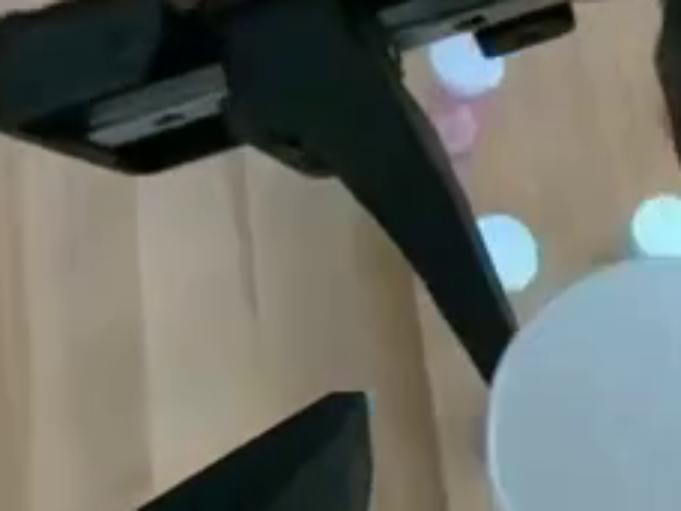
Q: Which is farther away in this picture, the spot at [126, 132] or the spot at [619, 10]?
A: The spot at [619, 10]
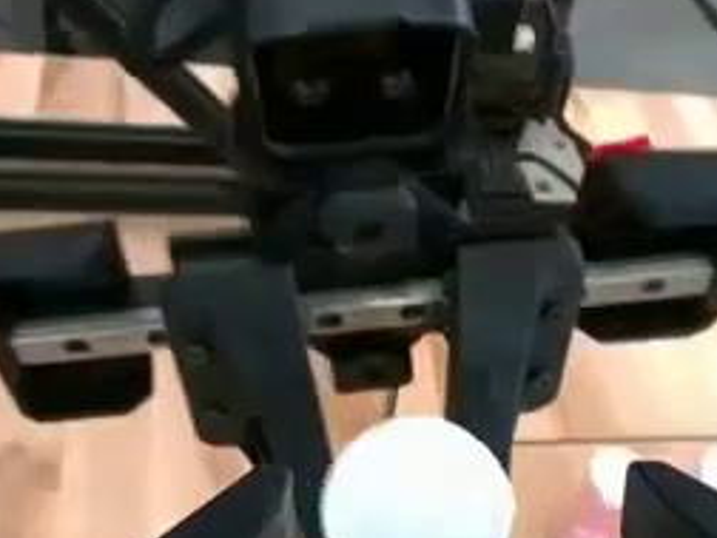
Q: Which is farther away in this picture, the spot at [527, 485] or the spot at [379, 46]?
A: The spot at [527, 485]
